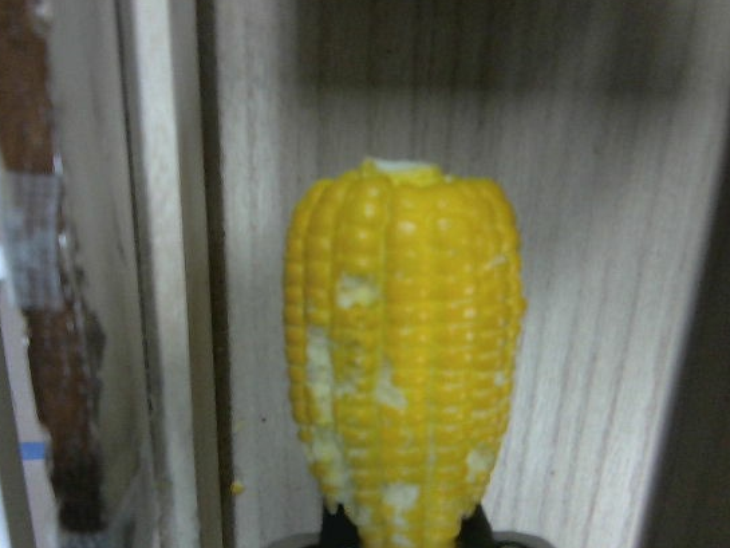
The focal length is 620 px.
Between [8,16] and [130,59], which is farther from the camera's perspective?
[130,59]

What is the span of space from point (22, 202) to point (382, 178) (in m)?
0.06

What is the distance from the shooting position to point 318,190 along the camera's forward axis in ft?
0.40

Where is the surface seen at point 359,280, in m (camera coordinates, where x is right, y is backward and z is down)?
(-0.001, -0.113, 0.001)

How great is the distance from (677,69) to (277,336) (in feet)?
0.43

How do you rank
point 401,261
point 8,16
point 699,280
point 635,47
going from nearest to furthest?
point 8,16 < point 401,261 < point 635,47 < point 699,280

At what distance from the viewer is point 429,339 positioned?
11.3cm

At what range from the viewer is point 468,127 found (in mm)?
169

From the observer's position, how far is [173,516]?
0.14 meters

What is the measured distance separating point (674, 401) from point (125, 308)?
0.17 metres

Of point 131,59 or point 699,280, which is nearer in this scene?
point 131,59

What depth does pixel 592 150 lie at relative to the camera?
6.84 inches

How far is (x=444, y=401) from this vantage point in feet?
0.38

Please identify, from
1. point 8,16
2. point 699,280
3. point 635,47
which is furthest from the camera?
point 699,280

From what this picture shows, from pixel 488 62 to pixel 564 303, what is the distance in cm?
7.3

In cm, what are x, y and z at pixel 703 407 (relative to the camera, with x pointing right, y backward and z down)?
(10.8, -20.1, 4.3)

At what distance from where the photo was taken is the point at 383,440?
0.386 feet

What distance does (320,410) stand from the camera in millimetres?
122

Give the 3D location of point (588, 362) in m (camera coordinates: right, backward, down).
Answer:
(0.069, -0.192, 0.027)

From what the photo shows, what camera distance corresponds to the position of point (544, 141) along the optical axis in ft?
0.56

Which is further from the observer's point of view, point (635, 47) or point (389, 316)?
point (635, 47)

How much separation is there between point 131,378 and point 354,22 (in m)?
0.10

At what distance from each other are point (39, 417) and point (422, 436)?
0.07m
